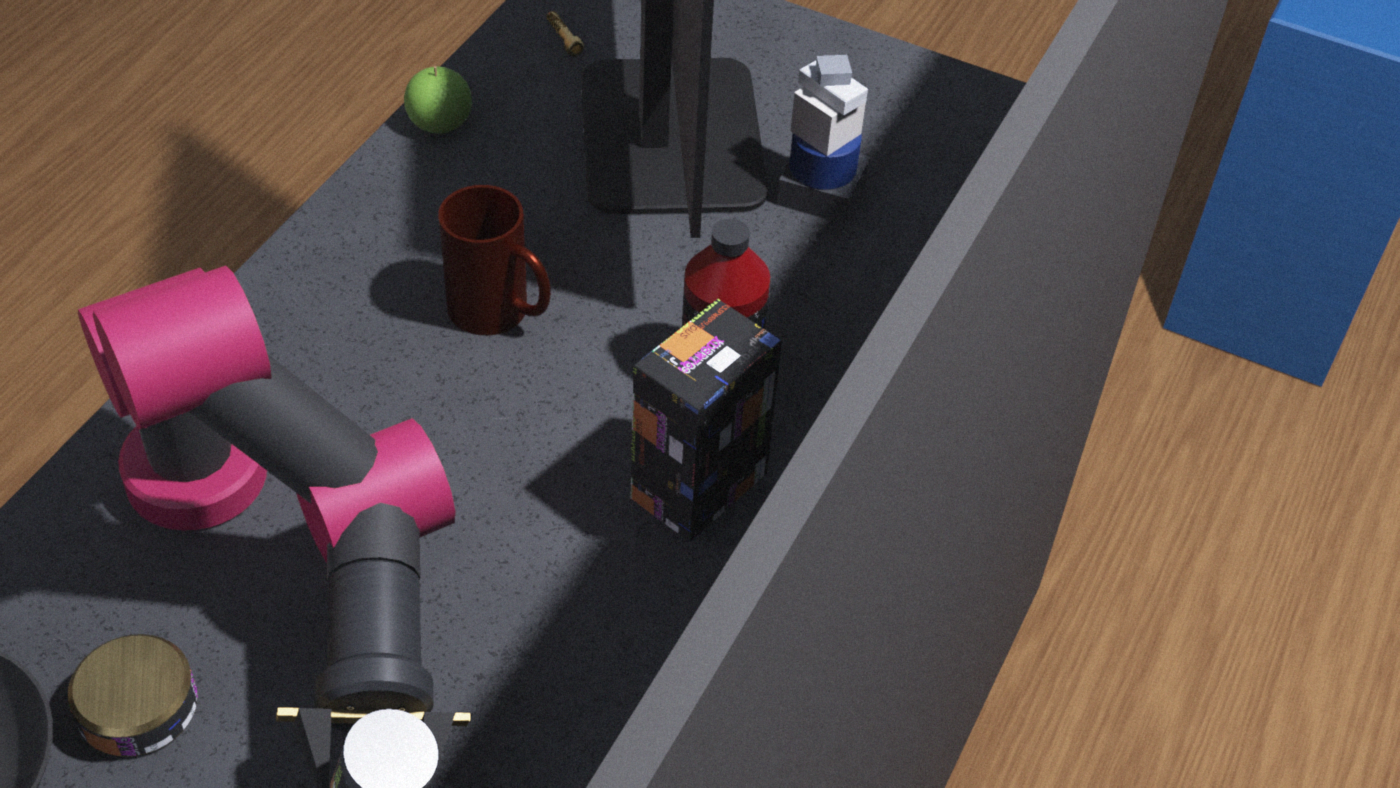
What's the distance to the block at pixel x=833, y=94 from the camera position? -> 5.1 ft.
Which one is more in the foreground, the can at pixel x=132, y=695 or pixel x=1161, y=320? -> The can at pixel x=132, y=695.
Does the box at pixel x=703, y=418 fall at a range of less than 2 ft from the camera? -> No.
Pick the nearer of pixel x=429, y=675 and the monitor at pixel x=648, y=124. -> Pixel x=429, y=675.
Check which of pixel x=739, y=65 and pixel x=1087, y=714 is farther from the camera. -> Pixel x=1087, y=714.
